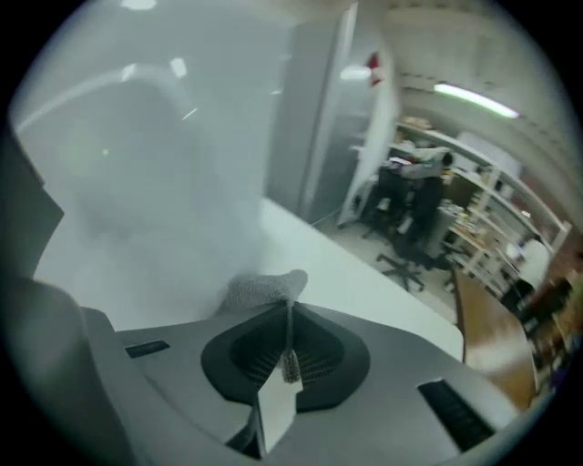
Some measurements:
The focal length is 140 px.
What's the camera's distance to the surface at [358, 204]? Report lengths in metres.
1.25 metres
